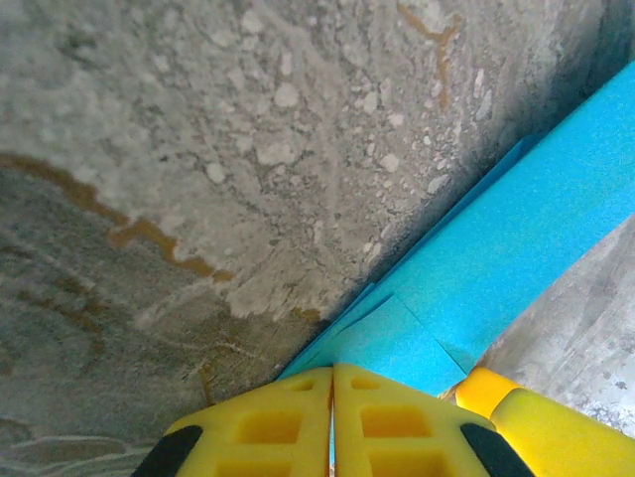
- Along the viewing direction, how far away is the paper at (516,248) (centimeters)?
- 11.0 cm
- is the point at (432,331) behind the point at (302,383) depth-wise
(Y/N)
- Y
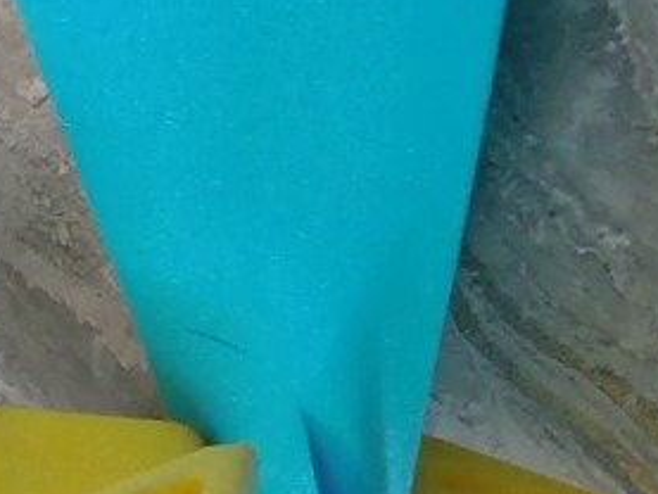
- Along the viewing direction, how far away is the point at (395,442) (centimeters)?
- 9.4 cm
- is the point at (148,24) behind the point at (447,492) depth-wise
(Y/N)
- Y
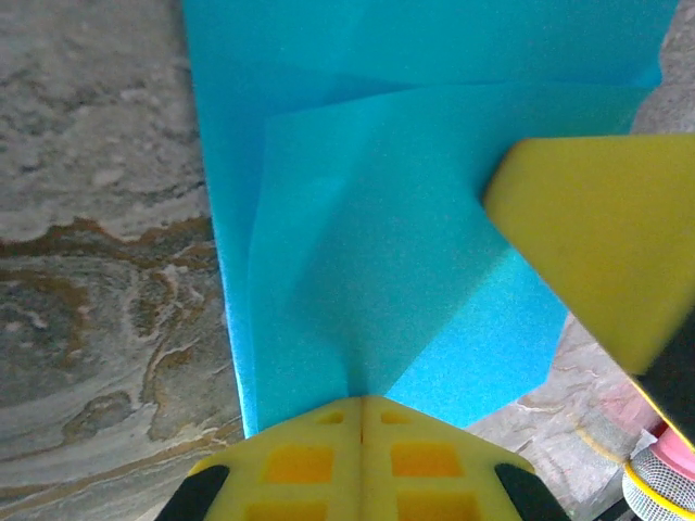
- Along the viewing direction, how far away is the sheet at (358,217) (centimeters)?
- 6.8 cm
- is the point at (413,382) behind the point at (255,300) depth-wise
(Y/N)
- Y
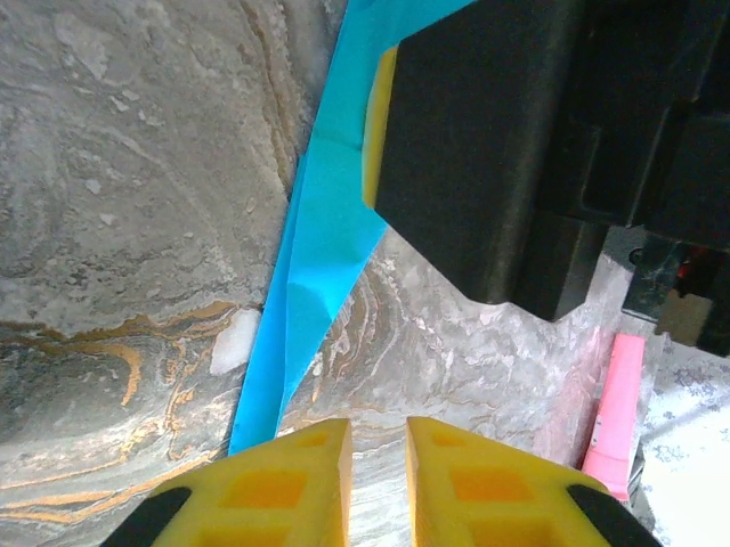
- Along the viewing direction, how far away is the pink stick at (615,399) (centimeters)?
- 36.8 cm
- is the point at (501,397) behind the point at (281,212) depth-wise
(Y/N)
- Y
